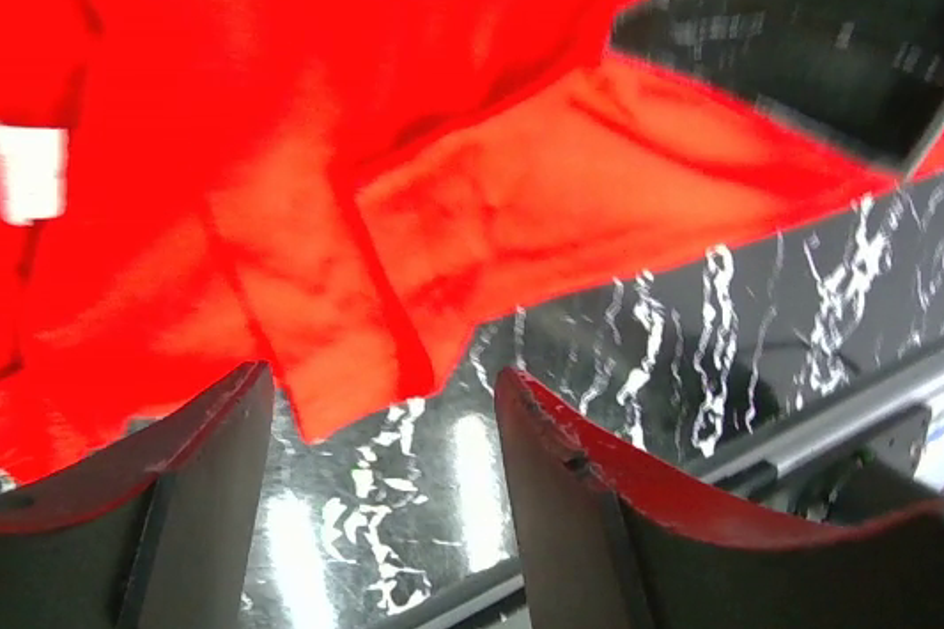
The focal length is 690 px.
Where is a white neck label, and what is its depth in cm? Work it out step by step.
Position in the image: (23, 170)
Opposite edges: (19, 225), (25, 126)
Size in the image = sqrt((25 - 19)**2 + (225 - 126)**2) = 99 px
Physical size ~ 2.7 cm
Depth = focal length * physical size / size in the image = 690 * 2.7 / 99 = 18.8 cm
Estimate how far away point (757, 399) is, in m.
0.431
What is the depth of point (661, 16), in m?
0.179
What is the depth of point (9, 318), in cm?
21.2
